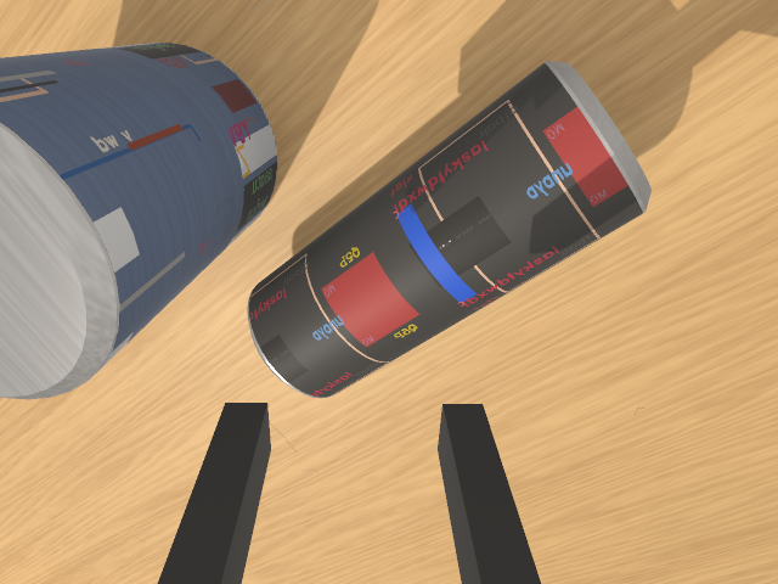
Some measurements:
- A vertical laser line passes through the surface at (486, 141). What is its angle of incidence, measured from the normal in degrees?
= 54
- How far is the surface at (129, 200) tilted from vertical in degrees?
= 0
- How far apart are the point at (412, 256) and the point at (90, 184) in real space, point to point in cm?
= 8.4
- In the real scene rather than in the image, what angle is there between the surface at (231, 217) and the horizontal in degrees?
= 90
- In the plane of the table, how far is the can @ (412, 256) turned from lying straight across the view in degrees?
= 39
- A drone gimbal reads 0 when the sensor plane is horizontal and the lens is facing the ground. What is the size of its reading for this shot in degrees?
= 30
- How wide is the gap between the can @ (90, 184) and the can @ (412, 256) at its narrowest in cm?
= 1.8
